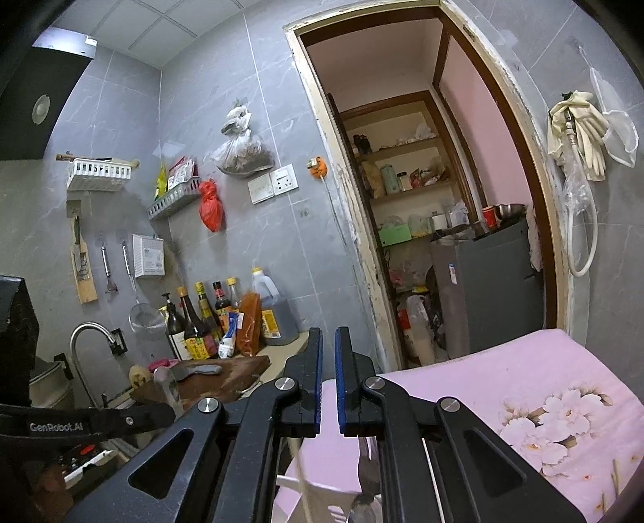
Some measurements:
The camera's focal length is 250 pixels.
[INFO] measured depth of the spot at (230, 186): 81.4 cm
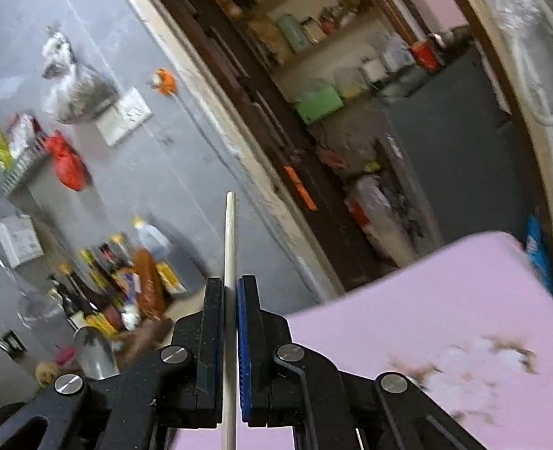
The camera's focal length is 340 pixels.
[INFO] measured depth of the spot at (489, 197): 105.7 cm
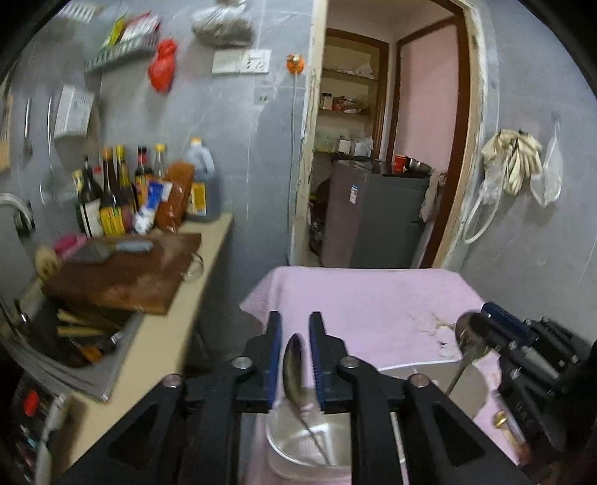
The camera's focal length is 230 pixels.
[INFO] measured depth of the spot at (255, 65): 48.7 cm
